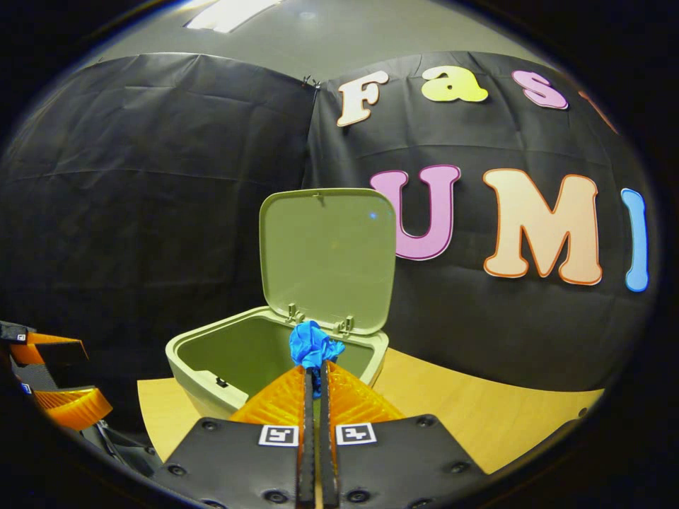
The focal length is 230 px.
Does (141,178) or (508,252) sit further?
(141,178)

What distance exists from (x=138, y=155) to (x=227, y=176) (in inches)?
16.95

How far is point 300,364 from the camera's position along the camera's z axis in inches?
5.04

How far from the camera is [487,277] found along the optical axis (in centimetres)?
50.1

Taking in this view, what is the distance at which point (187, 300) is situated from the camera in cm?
76.4

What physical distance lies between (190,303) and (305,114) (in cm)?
119.9

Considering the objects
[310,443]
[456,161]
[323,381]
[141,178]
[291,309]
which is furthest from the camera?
[141,178]

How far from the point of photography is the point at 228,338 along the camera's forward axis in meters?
0.246

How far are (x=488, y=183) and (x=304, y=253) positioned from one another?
52.8cm

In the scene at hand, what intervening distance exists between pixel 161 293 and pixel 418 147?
3.531 feet

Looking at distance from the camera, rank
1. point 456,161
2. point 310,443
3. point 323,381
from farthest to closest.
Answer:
point 456,161, point 323,381, point 310,443

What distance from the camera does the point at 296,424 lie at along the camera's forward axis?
65 millimetres

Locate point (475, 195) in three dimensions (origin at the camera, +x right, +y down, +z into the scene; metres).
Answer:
(0.361, -0.183, 0.522)

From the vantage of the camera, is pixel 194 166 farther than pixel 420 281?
Yes

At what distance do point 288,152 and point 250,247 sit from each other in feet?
1.776

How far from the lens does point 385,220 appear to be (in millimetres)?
245

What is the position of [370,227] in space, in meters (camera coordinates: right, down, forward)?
(0.034, -0.034, 0.252)

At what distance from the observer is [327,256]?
274 mm

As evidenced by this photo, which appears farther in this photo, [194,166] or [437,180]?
[194,166]

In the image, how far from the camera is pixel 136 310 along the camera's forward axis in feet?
1.999

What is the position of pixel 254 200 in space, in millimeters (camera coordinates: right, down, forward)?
(-333, -257, 878)

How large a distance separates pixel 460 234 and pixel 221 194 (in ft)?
2.689

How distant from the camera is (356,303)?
0.269 metres
